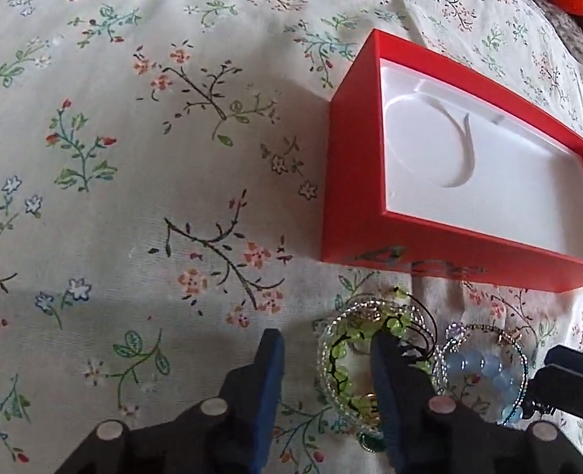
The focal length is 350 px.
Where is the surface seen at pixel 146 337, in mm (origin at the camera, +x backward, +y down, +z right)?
(-116, 36, -53)

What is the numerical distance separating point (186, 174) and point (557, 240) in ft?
0.624

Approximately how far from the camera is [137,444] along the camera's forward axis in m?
0.067

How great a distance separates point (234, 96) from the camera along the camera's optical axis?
15.8 centimetres

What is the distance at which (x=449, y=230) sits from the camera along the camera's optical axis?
106mm

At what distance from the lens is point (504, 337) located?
158 millimetres

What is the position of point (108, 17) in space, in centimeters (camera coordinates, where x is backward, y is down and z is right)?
(-15.3, -12.6, -10.8)

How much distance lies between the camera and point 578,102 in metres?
0.333

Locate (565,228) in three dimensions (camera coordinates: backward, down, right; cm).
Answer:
(-15.5, -0.7, 15.5)

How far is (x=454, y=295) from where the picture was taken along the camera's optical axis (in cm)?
16.5

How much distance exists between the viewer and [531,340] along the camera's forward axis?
161 millimetres

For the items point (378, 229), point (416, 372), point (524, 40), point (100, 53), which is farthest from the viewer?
point (524, 40)

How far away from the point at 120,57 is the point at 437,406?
19.7 centimetres

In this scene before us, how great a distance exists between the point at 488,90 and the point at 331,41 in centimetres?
9.7

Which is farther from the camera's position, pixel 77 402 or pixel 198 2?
pixel 198 2

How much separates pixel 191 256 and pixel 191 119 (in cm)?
6.4

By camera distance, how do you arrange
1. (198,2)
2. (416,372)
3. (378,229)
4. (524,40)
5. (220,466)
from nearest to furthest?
(220,466) → (416,372) → (378,229) → (198,2) → (524,40)

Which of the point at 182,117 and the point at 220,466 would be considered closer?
the point at 220,466

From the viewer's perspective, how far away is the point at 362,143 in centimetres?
12.4

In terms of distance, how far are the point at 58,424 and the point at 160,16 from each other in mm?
206

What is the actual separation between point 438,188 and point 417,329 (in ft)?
0.216

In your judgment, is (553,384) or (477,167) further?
(477,167)

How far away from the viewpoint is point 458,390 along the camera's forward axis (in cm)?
15.0
